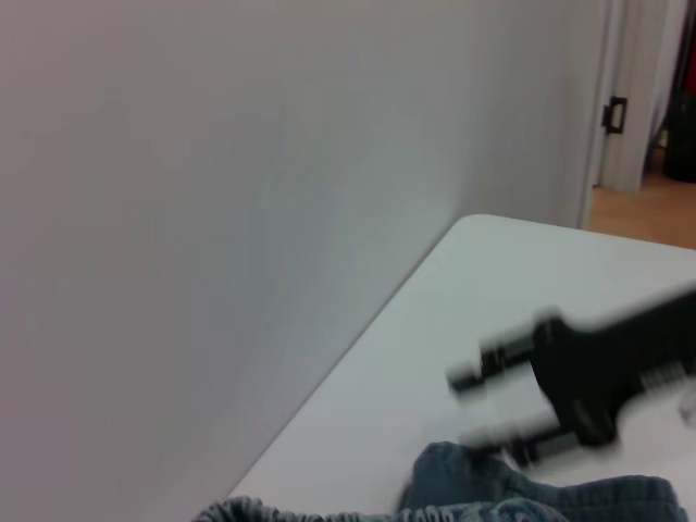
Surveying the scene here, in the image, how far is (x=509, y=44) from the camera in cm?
74.0

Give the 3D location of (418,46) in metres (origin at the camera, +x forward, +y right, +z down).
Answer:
(0.553, 0.064, -0.183)

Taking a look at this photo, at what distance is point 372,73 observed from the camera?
19.68 inches

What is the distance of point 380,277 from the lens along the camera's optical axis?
1.949 ft

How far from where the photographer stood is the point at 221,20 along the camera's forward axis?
0.352 meters

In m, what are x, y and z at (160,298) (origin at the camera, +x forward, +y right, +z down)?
(0.362, -0.098, 0.018)

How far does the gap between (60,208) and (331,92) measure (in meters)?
0.222

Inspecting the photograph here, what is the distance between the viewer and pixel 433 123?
0.614 m

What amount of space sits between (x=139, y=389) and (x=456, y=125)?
1.408ft

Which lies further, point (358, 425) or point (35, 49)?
point (358, 425)

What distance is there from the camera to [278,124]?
41.6 cm

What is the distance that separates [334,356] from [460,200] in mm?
261

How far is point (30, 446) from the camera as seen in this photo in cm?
31.3

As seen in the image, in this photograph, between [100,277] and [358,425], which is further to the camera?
[358,425]

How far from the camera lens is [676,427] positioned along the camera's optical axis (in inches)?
18.90

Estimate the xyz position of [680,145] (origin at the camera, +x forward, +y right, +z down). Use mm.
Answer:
(2107, 1069, -380)

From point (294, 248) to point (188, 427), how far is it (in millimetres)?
138

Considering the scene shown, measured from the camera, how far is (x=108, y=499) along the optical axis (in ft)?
1.215

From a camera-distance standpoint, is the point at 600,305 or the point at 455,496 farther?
the point at 600,305

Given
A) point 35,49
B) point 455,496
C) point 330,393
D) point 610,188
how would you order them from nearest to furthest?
point 35,49
point 455,496
point 330,393
point 610,188

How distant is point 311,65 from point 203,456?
264 mm

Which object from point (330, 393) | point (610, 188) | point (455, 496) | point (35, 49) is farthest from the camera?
point (610, 188)

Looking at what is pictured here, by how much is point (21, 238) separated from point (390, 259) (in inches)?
14.65
